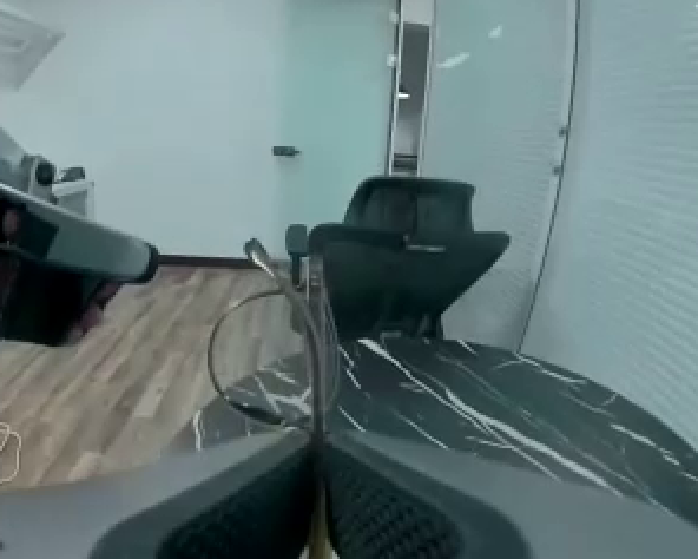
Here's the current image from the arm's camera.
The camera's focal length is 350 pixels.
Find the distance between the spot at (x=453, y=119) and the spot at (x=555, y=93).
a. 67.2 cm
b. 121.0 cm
a
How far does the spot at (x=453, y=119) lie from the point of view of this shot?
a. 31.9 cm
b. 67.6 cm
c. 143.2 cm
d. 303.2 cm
c
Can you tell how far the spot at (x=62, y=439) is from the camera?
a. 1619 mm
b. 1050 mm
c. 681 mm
b
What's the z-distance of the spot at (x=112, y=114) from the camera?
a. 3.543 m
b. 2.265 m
b
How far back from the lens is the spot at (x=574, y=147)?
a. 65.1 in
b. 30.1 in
b
